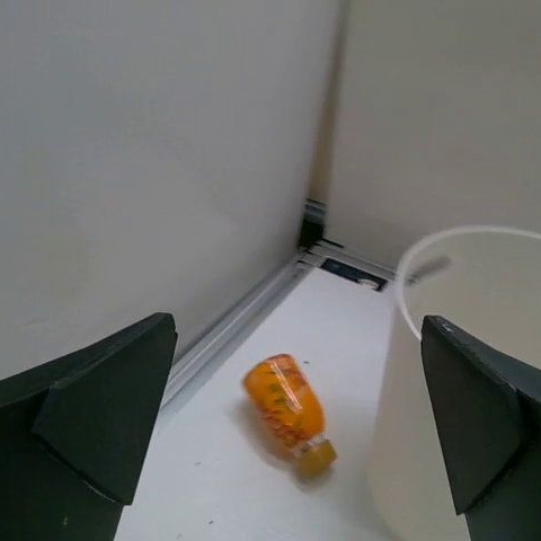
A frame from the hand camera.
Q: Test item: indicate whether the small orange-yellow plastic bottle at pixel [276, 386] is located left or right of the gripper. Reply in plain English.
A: In the photo, the small orange-yellow plastic bottle at pixel [276, 386] is found to the left of the gripper.
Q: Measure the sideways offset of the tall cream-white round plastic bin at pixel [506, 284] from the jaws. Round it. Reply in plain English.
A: The left-right offset of the tall cream-white round plastic bin at pixel [506, 284] with respect to the end effector is 7 inches right.
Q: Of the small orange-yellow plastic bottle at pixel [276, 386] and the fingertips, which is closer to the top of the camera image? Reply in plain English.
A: The fingertips are nearer the top of the camera image than the small orange-yellow plastic bottle at pixel [276, 386].
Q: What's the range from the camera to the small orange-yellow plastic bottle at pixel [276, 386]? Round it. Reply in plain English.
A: The small orange-yellow plastic bottle at pixel [276, 386] appears at a camera distance of 17 inches.
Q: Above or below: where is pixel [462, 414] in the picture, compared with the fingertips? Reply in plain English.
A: Pixel [462, 414] appears below the fingertips in the picture.
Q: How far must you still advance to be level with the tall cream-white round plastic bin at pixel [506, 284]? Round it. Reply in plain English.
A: Only counting the approach direction, the tall cream-white round plastic bin at pixel [506, 284] is forward of the fingertip plane by 6 inches.
